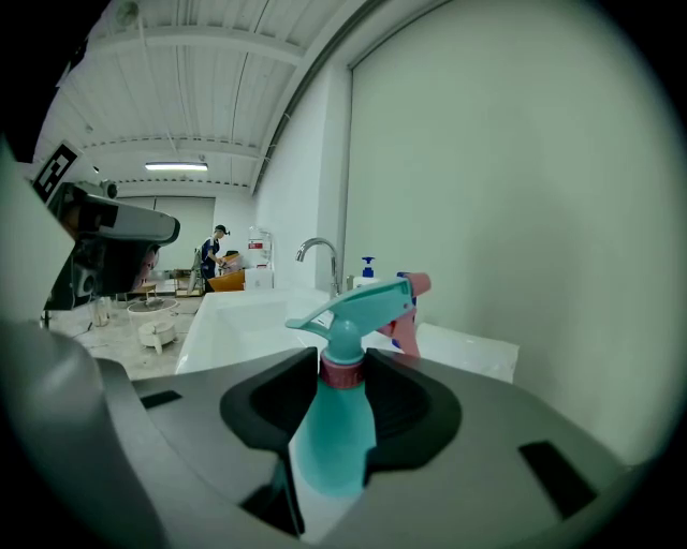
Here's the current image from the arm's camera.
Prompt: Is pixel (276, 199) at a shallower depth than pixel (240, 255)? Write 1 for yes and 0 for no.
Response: 1

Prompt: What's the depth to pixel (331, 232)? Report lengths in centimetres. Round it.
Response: Maybe 83 cm.

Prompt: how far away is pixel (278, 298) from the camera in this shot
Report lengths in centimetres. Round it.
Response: Its depth is about 75 cm.

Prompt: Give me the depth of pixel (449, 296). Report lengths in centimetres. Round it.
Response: 45 cm, roughly.

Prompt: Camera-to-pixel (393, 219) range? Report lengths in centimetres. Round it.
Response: Approximately 62 cm.

